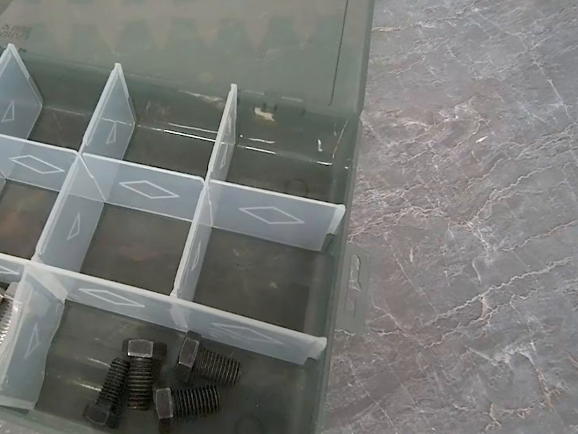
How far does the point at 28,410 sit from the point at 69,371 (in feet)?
0.09

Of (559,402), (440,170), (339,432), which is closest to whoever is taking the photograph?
(339,432)

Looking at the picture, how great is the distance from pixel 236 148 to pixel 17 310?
168mm

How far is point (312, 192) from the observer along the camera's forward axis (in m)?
0.30

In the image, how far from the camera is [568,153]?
0.34 metres

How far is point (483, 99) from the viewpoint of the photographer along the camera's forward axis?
35.6cm

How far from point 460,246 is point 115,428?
0.733 ft

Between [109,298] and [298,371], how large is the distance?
0.11 metres

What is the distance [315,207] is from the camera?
0.796 feet

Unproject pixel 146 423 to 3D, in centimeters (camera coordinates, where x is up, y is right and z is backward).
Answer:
(-10.1, -7.5, -22.9)

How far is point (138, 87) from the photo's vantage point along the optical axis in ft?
0.92

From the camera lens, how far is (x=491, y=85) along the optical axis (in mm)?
363

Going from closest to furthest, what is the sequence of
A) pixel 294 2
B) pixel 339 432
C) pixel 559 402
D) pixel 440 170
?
pixel 339 432
pixel 559 402
pixel 440 170
pixel 294 2

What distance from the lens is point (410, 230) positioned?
11.95 inches

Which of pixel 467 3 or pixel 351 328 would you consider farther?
pixel 467 3

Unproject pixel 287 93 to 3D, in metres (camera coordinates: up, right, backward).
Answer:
(0.084, -0.004, -0.339)

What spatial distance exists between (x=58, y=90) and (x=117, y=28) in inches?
3.38

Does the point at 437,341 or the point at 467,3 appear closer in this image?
the point at 437,341

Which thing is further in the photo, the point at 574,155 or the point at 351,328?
the point at 574,155

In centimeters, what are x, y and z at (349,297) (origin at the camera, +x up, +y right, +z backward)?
(-4.4, 3.3, -28.0)

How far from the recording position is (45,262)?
21.6 cm

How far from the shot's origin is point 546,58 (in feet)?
1.25

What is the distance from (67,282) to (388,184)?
208 millimetres
